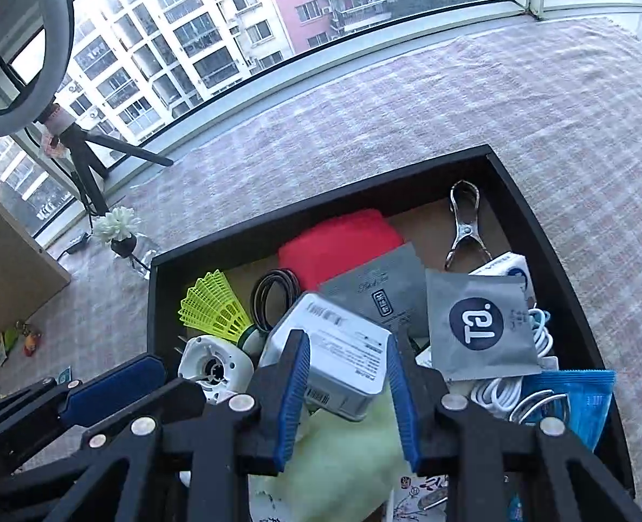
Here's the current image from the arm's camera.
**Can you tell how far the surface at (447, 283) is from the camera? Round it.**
about 20 cm

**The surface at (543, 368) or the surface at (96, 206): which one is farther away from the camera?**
the surface at (96, 206)

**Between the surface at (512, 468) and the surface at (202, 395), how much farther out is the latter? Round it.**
about 6 cm

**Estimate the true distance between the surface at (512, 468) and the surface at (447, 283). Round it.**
about 15 cm

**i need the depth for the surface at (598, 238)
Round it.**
about 24 cm

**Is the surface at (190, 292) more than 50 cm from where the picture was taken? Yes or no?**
no

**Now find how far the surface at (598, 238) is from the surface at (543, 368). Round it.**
about 16 cm

